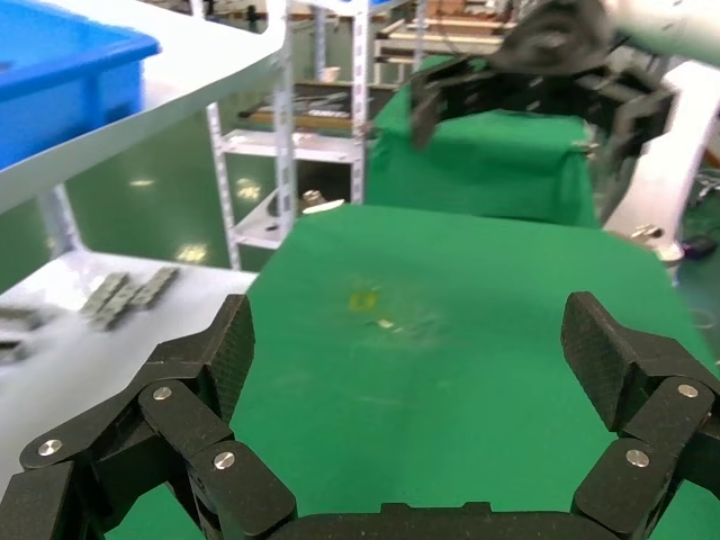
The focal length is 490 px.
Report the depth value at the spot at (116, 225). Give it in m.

2.42 m

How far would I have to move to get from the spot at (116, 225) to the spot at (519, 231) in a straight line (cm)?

217 cm

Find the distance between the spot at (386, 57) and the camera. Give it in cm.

222 cm

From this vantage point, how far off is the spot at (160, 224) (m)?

2.44 m

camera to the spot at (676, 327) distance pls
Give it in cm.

61 cm

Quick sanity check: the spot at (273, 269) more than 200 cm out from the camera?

No

